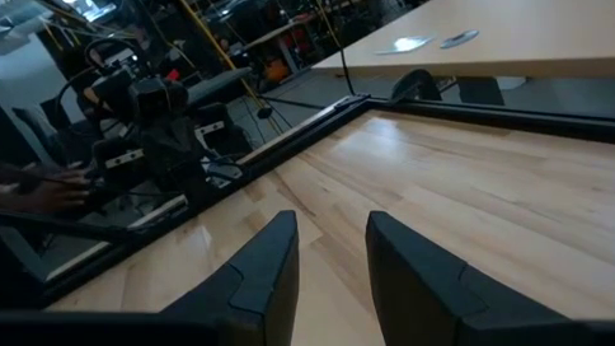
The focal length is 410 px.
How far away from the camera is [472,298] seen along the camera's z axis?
0.212 ft

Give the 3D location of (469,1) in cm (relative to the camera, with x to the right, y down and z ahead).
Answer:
(44.4, -47.1, 113.7)

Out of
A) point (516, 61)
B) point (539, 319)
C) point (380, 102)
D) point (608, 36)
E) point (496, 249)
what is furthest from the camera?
point (380, 102)

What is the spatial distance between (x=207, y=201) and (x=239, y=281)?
70.2 cm

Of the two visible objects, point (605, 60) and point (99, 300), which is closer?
point (605, 60)

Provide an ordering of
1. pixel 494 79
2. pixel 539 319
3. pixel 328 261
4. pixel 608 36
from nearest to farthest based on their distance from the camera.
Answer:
pixel 539 319, pixel 328 261, pixel 608 36, pixel 494 79

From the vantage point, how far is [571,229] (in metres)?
0.32

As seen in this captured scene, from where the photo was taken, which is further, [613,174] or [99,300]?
[99,300]

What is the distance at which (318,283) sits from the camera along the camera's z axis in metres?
0.41

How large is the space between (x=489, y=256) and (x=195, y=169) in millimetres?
531

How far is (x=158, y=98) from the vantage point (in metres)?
0.56

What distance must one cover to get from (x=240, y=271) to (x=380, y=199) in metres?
0.44

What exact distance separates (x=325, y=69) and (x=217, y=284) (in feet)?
4.21

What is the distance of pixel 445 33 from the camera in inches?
36.99

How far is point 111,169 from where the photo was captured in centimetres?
53.6

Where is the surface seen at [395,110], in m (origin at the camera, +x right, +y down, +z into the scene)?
(0.156, -0.113, 0.743)

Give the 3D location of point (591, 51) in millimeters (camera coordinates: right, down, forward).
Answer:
(334, -143, 492)

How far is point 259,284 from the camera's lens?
0.07m

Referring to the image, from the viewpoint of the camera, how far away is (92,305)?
1.983 ft

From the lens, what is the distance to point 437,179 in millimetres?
475

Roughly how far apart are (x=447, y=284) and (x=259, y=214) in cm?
56.3

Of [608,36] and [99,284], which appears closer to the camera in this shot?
[608,36]

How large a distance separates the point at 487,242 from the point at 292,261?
0.30 metres
